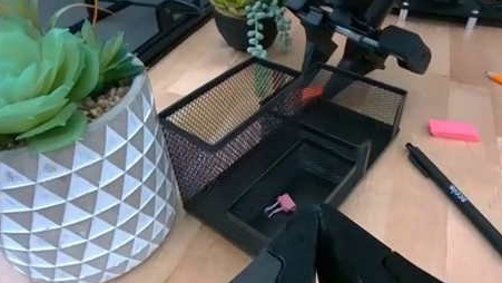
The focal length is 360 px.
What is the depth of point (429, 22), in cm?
58.8
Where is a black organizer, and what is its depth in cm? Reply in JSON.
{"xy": [269, 137], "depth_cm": 32.4}
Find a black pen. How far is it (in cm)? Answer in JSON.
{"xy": [420, 160], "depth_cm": 33.7}
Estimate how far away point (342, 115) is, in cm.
39.7
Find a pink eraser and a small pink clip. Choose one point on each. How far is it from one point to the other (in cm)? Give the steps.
Pink eraser: pixel (452, 130), depth: about 37.0 cm
Small pink clip: pixel (284, 205), depth: about 29.6 cm
Difference across the image: about 18.8 cm
Depth difference = 37.0 - 29.6 = 7.4 cm
Distance = sqrt(difference across the image^2 + depth difference^2) = sqrt(18.8^2 + 7.4^2) = 20.2 cm
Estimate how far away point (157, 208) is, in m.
0.253
